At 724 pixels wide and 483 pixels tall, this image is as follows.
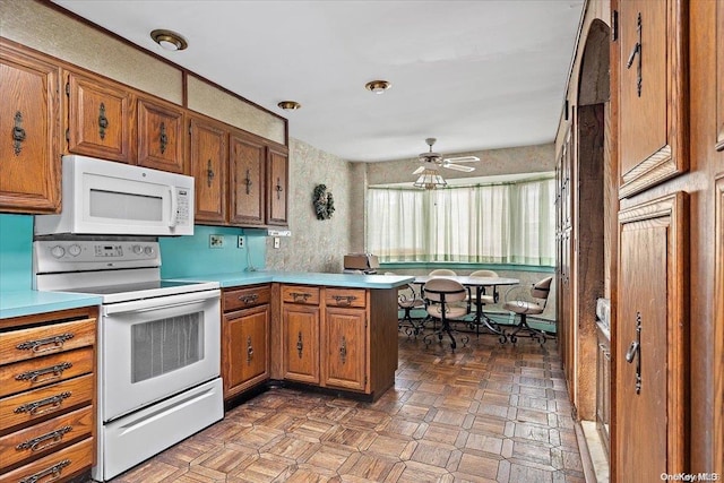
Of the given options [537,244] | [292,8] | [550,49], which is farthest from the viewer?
[537,244]

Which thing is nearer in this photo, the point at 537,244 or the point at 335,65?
the point at 335,65

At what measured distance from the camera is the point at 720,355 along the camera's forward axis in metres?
0.51

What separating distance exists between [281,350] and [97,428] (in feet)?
4.54

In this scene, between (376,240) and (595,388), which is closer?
(595,388)

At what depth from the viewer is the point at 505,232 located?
5.81 meters

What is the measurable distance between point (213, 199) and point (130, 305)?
1.16 meters

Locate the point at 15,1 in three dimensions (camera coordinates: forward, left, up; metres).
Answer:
(1.94, 1.67, 1.16)

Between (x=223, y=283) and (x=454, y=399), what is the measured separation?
1861 mm

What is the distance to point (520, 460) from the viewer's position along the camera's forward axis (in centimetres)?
213

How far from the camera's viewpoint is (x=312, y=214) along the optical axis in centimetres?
523

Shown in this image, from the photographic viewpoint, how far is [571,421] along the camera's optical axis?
2598 millimetres

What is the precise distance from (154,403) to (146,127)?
1.64m

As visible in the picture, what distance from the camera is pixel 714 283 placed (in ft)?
1.75

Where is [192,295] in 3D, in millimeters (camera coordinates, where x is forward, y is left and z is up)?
(2422, 1021, -328)

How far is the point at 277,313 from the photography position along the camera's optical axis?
10.4ft

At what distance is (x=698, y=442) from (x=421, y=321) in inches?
203

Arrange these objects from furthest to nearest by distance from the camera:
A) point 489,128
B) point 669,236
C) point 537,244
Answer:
1. point 537,244
2. point 489,128
3. point 669,236

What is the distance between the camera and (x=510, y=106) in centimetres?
366

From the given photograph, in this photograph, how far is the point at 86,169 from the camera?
2.10 meters

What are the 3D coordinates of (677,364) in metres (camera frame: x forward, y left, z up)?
(0.62, -0.49, -0.19)

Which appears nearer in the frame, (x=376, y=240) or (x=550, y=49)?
(x=550, y=49)

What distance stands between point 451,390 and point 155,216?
8.11ft
